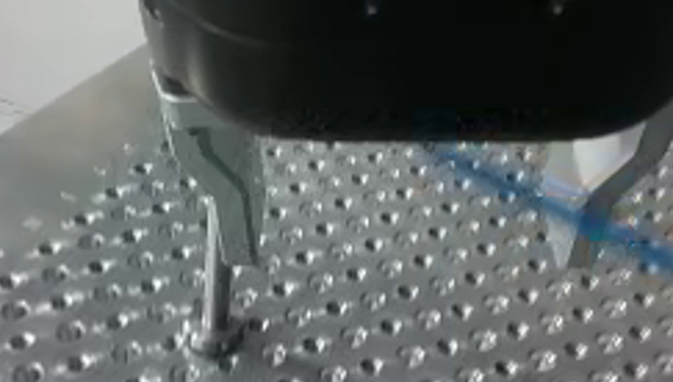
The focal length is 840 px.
Question: The post at column 220, row 300 — depth?
Answer: Somewhere near 26.0 centimeters.

Question: Depth estimate for point column 621, row 300, please.
Answer: Somewhere near 31.2 centimeters.

Question: If I'm looking through this camera, how far away is point column 109, row 322?
Answer: I'd estimate 27.2 centimeters.

Question: Is the camera more than 14 centimeters away from point column 62, row 186? Yes or no?
Answer: Yes.

Question: what's the real distance point column 62, row 186 to the post at column 220, row 300
Answer: Best guess: 10.3 centimeters.

